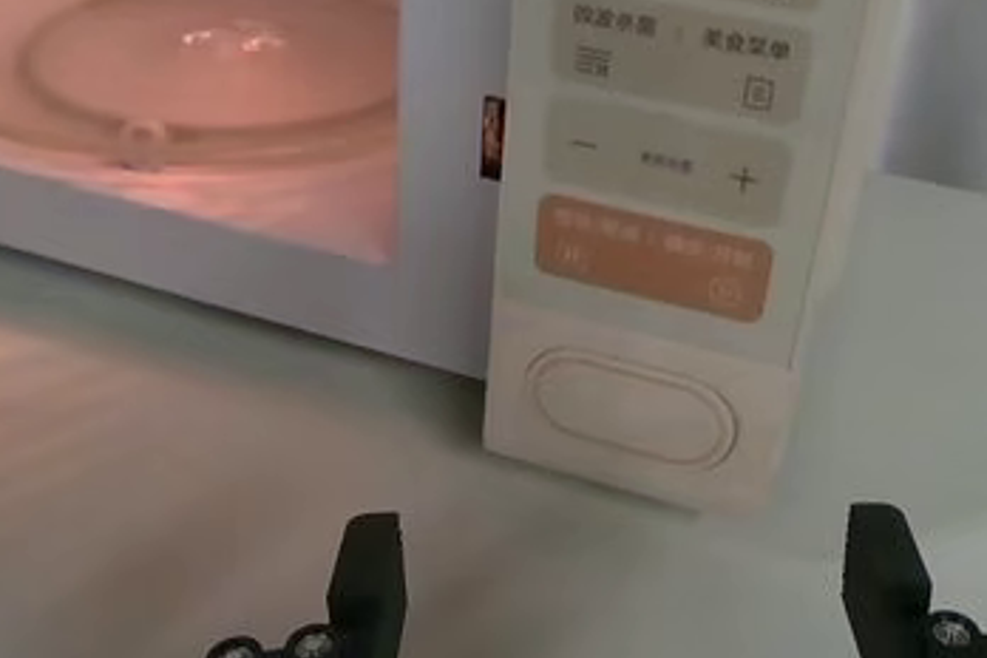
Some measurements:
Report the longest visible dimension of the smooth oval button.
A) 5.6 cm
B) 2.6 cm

A) 5.6 cm

